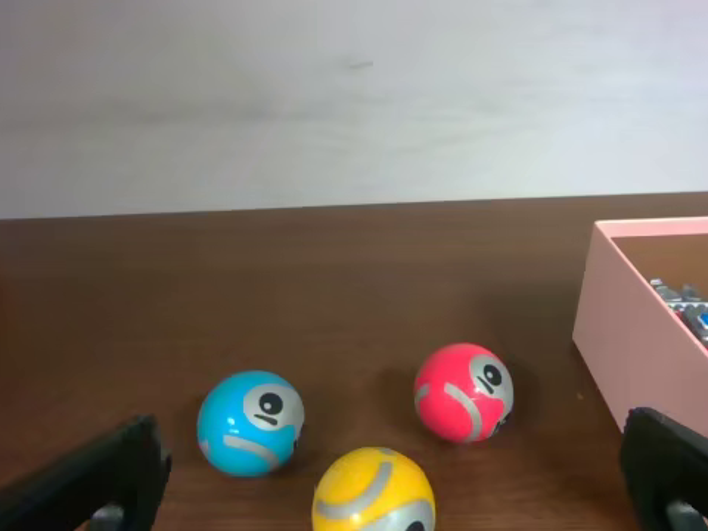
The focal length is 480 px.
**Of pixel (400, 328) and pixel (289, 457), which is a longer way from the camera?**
pixel (400, 328)

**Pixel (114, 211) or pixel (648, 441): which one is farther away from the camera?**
pixel (114, 211)

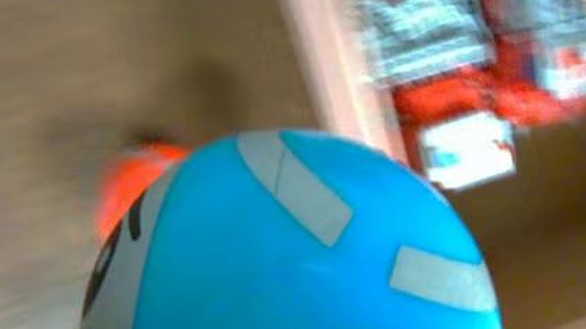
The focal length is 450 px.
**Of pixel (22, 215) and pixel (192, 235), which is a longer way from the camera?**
pixel (22, 215)

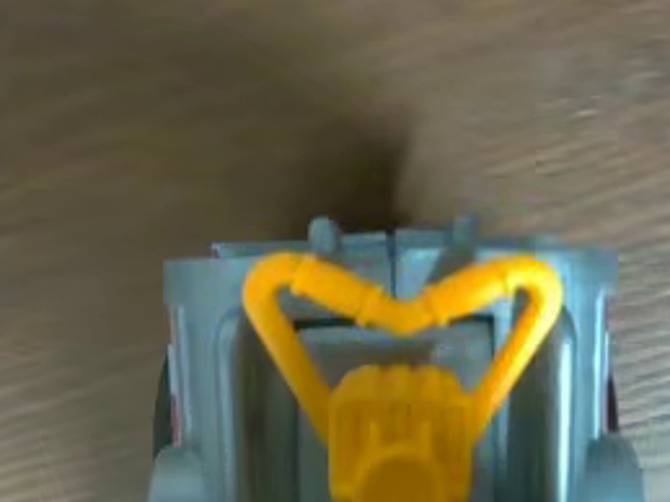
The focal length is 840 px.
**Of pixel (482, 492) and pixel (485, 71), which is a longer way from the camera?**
pixel (485, 71)

